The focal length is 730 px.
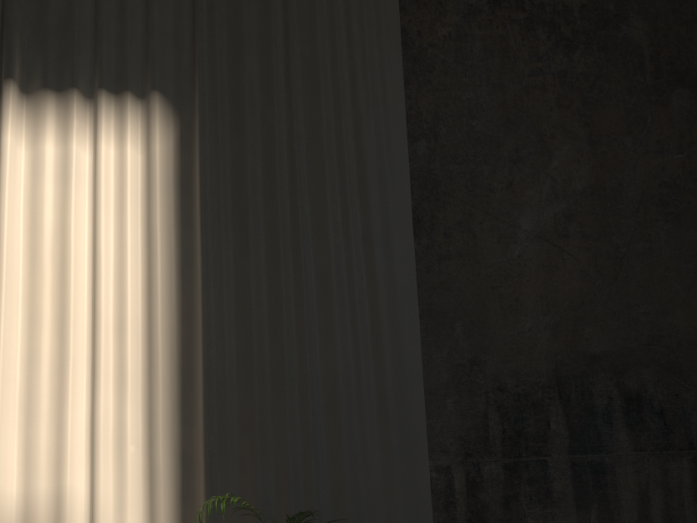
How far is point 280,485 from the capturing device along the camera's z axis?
4.96 m

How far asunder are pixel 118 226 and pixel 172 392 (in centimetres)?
127

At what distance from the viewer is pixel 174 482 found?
16.0 ft

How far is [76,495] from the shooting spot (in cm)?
474

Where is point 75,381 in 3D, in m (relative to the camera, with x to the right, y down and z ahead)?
(-1.88, 0.82, 4.98)

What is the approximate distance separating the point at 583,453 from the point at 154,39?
4552 millimetres

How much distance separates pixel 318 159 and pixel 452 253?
1274 mm

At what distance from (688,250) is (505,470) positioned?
8.16ft

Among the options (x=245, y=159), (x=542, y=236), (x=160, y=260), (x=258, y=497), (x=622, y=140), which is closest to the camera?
(x=258, y=497)

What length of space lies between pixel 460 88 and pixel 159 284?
2.99 metres

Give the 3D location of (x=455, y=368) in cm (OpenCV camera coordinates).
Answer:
(82, 82, 560)

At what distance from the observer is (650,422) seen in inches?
225

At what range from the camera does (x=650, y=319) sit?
5.99 m

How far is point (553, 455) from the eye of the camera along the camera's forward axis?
550cm

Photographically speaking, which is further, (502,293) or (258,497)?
(502,293)

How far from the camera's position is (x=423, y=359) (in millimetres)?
5581

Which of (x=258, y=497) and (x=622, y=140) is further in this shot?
(x=622, y=140)

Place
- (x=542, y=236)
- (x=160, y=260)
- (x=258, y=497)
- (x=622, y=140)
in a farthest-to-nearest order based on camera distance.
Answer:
(x=622, y=140) > (x=542, y=236) > (x=160, y=260) > (x=258, y=497)

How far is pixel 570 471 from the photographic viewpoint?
18.0 ft

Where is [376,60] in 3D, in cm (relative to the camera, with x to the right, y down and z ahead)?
(23, -158, 616)

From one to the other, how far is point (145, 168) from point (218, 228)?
0.71 metres

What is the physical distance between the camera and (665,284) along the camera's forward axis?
6113 millimetres

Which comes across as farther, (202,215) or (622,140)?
(622,140)
